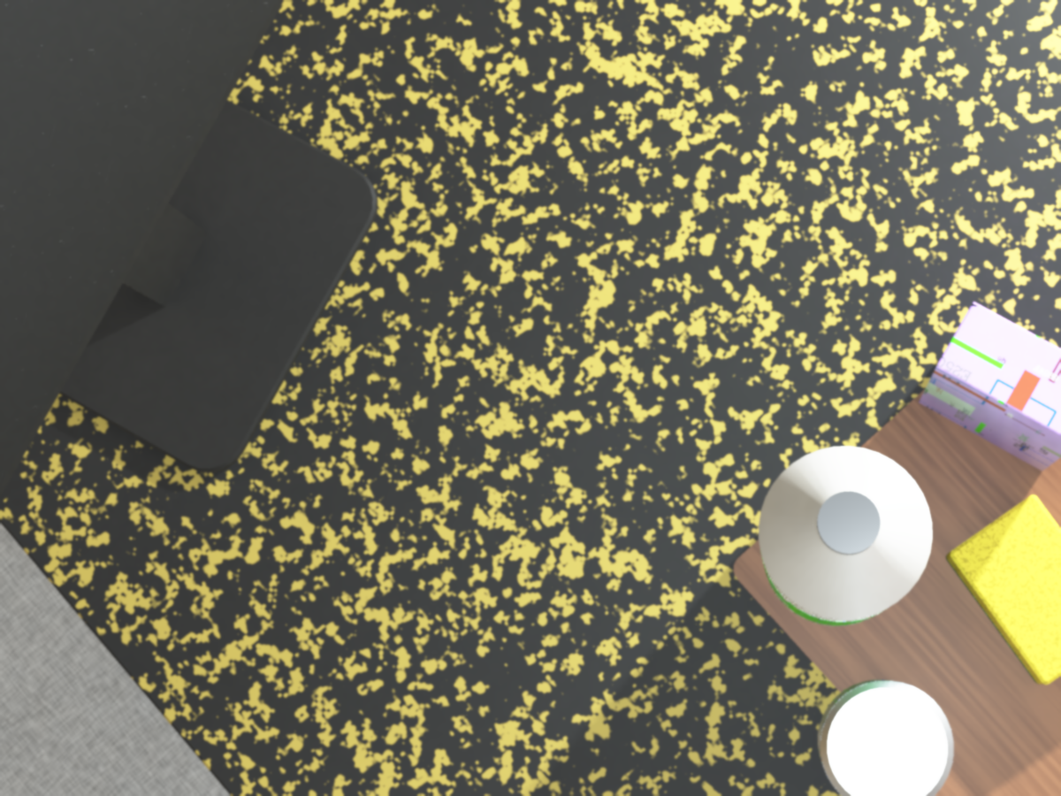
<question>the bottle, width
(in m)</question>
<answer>0.09</answer>
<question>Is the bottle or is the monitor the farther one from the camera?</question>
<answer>monitor</answer>
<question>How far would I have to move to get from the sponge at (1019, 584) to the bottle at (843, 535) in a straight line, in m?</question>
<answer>0.29</answer>
